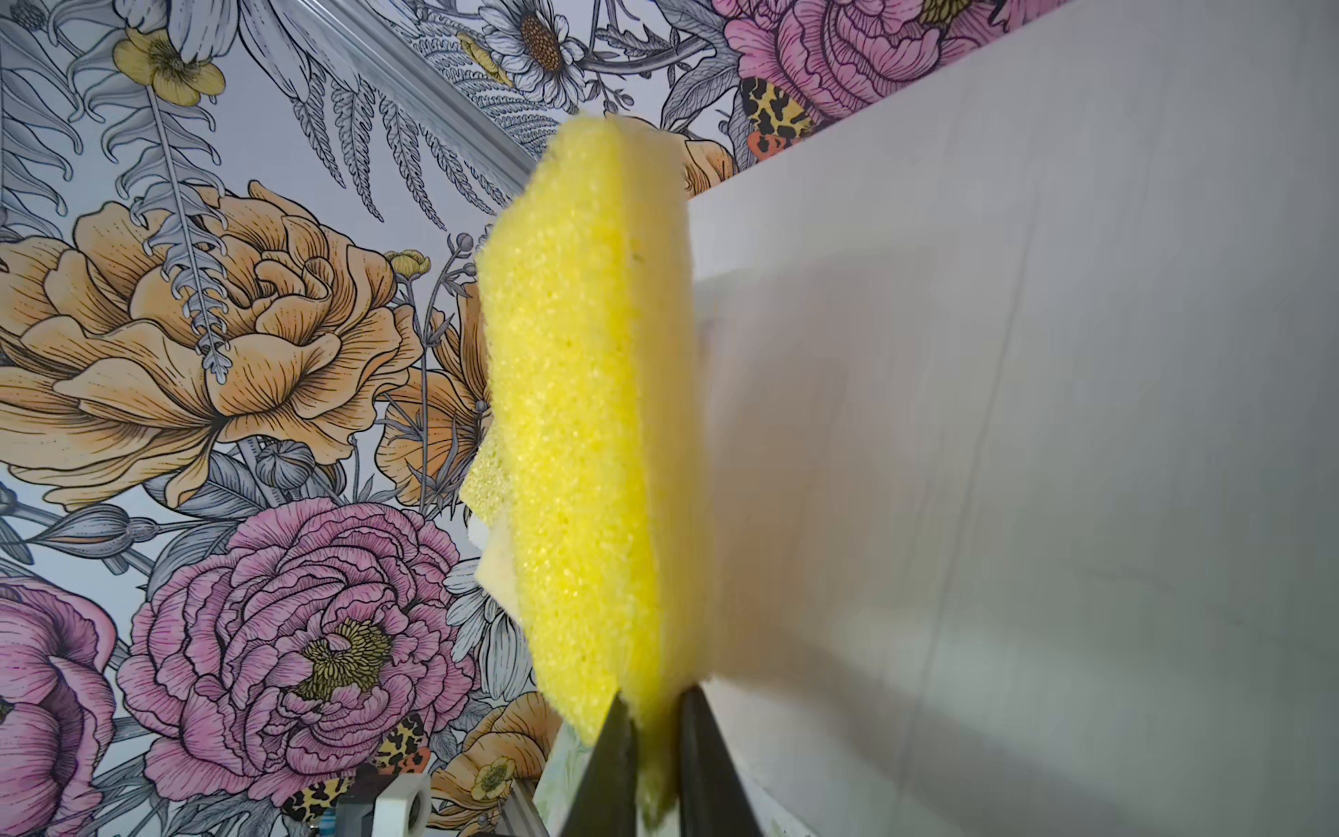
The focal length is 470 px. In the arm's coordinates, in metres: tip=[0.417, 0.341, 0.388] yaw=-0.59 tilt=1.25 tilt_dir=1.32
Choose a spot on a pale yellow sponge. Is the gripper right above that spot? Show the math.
Pale yellow sponge: at (583, 259)
Where the gripper would land: (738, 727)
Error right in the image: about 0.033 m (as if seen from straight overhead; perspective puts the point's pixel left of the landing spot)
Error up in the image: about 0.059 m
Image right, in the arm's axes = (cos(yaw), sin(yaw)) = (cos(-0.59), sin(-0.59)) = (0.831, -0.556)
Image up, in the arm's axes = (-sin(yaw), cos(yaw)) = (0.556, 0.831)
Move = error right * image right + error up * image up = 0.033 * (0.831, -0.556) + 0.059 * (0.556, 0.831) = (0.060, 0.031) m
Goal = tip + move = (0.417, 0.341) + (0.060, 0.031) = (0.477, 0.372) m
Length of the move = sqrt(0.060^2 + 0.031^2) = 0.068 m
Lined up (within 0.02 m)? 0.068 >= 0.02, so no
